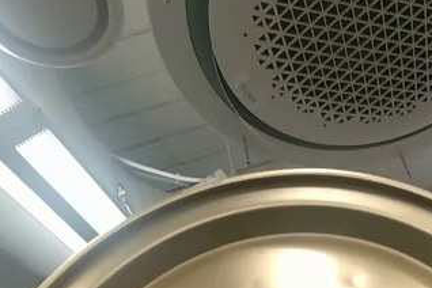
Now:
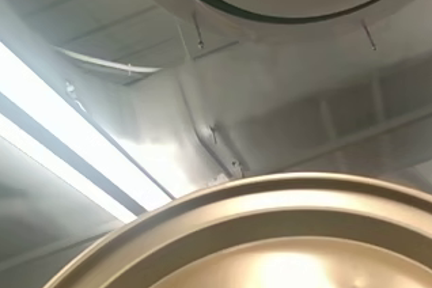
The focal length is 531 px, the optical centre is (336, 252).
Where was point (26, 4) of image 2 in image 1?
[94, 117]
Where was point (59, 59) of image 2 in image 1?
[114, 165]
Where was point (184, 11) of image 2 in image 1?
[235, 134]
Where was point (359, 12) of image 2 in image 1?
[396, 143]
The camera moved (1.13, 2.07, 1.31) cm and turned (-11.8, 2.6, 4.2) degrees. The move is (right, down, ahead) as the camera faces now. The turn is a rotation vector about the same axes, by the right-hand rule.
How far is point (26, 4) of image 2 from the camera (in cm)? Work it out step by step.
In image 1: (94, 117)
Lens distortion: too large to triangulate
Depth: about 187.6 cm
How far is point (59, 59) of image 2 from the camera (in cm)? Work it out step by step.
In image 1: (114, 165)
Lens distortion: small
With the camera's turn undone = (114, 165) rotated by (11.8, -2.6, -4.2) degrees = (61, 63)
Parallax in y = 63 - 59 = 4 px, too small to triangulate
Depth: about 197.2 cm
